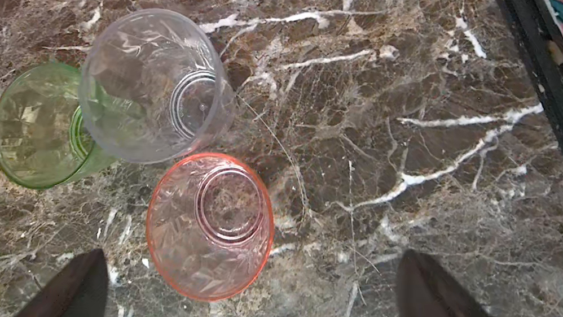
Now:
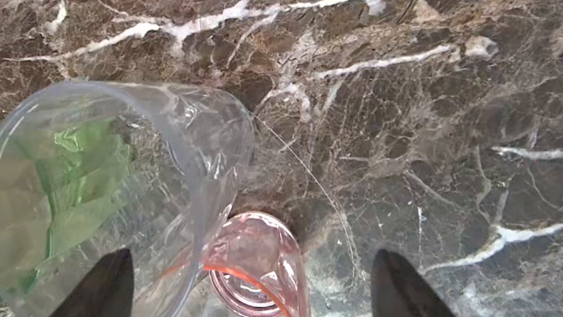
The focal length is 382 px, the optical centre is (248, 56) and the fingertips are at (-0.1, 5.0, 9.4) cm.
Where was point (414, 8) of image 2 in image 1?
[347, 25]
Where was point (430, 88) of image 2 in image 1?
[357, 78]
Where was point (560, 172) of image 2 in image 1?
[440, 135]
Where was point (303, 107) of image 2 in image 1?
[272, 88]
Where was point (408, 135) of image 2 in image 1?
[343, 109]
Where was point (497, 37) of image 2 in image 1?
[398, 46]
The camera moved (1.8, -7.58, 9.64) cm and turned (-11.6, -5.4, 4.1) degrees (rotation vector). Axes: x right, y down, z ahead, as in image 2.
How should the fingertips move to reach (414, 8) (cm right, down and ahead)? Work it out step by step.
In image 1: (347, 25)
Lens distortion: small
Corrected for the turn = (347, 25) rotated by (11.6, 5.4, -4.1) degrees = (386, -66)
Parallax in y = -66 - 8 = -74 px
Pixels from centre = -66 - 56 = -122 px
Depth = (focal length * move down - pixels from centre * move ahead) / parallax = (382 * (-7.58) - (-122) * 9.64) / (-74) = (-2895.56 - (-1176.08)) / (-74) = -1719.48 / (-74) = 23.2 cm
Right of the camera = (x - centre x) * depth / focal length = (414 - 248) * 23.2 / 382 = 10.1 cm
Down from the camera = (y - centre y) * depth / focal length = (8 - 56) * 23.2 / 382 = -2.9 cm
Offset = (right, down, depth) - fingertips = (10.1, -2.9, 23.2) - (-0.1, 5.0, 9.4) = (10.2, -7.9, 13.8) cm
Between the fingers? no
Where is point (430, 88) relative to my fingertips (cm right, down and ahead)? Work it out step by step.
In image 1: (357, 78)
Lens distortion: small
Corrected for the turn = (357, 78) rotated by (11.6, 5.4, -4.1) degrees = (397, -10)
Parallax in y = -10 - 88 = -98 px
Pixels from centre = -10 - 56 = -66 px
Depth = (focal length * move down - pixels from centre * move ahead) / parallax = (382 * (-7.58) - (-66) * 9.64) / (-98) = (-2895.56 - (-636.24)) / (-98) = -2259.32 / (-98) = 23.1 cm
Right of the camera = (x - centre x) * depth / focal length = (430 - 248) * 23.1 / 382 = 11.0 cm
Down from the camera = (y - centre y) * depth / focal length = (88 - 56) * 23.1 / 382 = 1.9 cm
Offset = (right, down, depth) - fingertips = (11.0, 1.9, 23.1) - (-0.1, 5.0, 9.4) = (11.1, -3.1, 13.7) cm
Between the fingers? no
